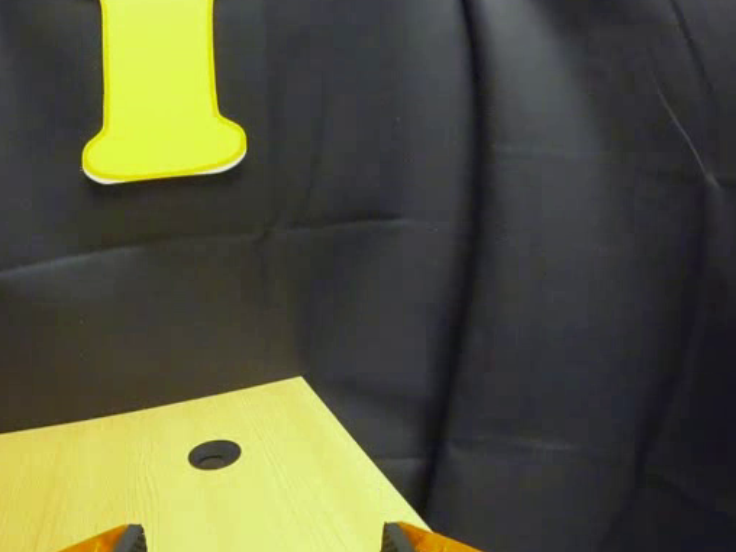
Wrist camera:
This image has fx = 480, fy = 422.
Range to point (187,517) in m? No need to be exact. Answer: Close to 0.32 m.
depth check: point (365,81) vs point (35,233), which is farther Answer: That's point (365,81).
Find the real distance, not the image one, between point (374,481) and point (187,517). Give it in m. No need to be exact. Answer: It's about 0.17 m.
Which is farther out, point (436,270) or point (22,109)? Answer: Point (436,270), I'd say.
